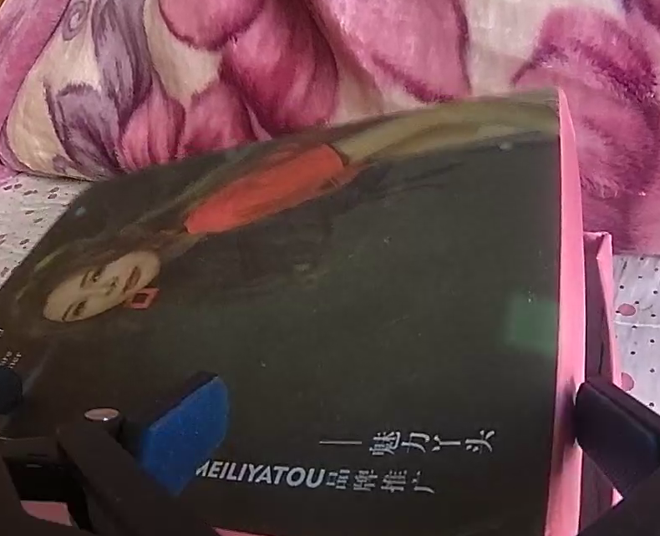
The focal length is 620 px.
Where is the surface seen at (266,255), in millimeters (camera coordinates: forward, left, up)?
(210, 22, 4)

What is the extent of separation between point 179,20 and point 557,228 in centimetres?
46.9

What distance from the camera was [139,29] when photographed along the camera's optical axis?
1.895 ft

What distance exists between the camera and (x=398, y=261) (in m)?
0.182

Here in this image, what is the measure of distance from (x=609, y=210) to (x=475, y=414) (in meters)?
0.313

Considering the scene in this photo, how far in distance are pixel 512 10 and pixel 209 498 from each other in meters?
0.350

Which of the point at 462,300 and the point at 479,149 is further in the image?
the point at 479,149

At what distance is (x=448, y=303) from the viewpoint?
162 mm

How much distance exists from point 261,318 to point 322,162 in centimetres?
8.5

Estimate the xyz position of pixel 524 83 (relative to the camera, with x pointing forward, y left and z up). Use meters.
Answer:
(0.373, -0.123, 0.119)

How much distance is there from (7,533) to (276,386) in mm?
105

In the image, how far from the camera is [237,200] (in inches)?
9.73

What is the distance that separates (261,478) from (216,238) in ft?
0.372

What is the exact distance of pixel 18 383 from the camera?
20.4cm

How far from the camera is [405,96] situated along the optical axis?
1.395ft

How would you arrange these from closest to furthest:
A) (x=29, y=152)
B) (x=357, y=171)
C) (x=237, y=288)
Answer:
(x=237, y=288), (x=357, y=171), (x=29, y=152)

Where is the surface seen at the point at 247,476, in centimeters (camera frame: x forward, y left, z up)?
(14.1, 2.0, -4.9)

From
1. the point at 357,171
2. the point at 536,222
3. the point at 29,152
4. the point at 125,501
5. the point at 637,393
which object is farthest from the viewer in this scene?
the point at 29,152

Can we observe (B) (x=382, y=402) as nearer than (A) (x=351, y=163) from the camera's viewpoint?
Yes

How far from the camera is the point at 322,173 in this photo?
238mm

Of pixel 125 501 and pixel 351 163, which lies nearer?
pixel 125 501

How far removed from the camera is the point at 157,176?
0.294 metres

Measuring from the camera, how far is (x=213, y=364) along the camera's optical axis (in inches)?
7.03
